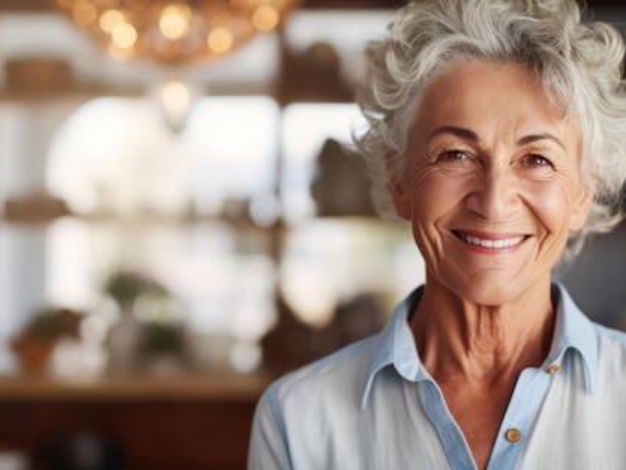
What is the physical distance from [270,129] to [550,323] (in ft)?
11.6

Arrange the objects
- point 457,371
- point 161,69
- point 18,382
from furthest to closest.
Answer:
point 18,382, point 161,69, point 457,371

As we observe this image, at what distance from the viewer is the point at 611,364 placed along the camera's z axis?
139 cm

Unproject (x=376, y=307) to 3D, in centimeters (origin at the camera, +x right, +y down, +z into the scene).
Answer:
(26, 29, 440)

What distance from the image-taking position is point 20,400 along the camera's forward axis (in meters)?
4.31

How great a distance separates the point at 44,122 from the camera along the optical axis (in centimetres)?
488

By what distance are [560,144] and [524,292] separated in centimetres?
20

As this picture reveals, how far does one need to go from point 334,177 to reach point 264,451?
2.95 m

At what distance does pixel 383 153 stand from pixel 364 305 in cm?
286

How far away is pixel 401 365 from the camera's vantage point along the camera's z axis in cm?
143

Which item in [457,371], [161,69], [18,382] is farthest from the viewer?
[18,382]

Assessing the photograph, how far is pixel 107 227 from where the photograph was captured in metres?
4.35

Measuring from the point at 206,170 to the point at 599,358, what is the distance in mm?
3567

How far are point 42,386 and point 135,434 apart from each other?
0.42m

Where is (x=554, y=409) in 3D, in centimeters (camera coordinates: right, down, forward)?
(31, 22, 137)

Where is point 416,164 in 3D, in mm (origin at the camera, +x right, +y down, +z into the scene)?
(135, -92, 1409)

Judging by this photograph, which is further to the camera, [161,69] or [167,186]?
[167,186]

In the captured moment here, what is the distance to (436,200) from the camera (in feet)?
4.48

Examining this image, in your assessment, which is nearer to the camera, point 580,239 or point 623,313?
point 580,239

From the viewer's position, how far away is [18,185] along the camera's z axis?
15.9 ft

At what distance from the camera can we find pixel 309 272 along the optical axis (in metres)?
4.67

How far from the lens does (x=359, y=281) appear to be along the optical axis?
4.70 metres

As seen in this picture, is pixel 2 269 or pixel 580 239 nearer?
pixel 580 239
